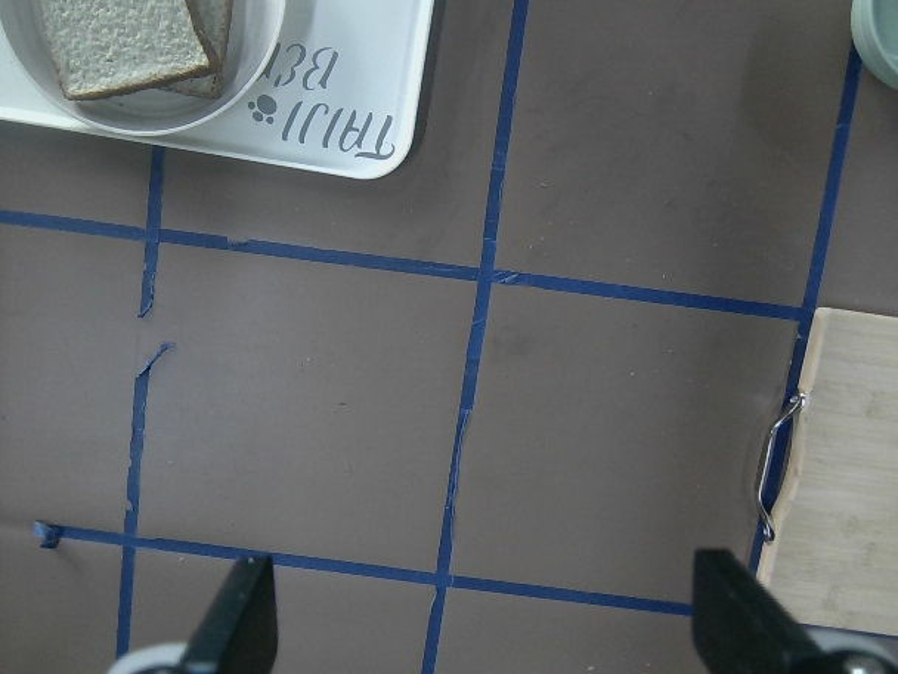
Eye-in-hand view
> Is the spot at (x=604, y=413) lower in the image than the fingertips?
No.
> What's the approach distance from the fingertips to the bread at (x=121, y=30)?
About 31.2 cm, forward only.
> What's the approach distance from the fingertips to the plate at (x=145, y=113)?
About 34.7 cm, forward only.
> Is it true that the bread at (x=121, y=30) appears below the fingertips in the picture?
No.
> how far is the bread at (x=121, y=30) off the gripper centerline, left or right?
About 21.3 cm to the left.
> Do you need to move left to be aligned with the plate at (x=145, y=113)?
yes
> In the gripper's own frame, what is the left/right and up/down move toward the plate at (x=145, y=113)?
It's 21.4 cm to the left and 16.7 cm up.
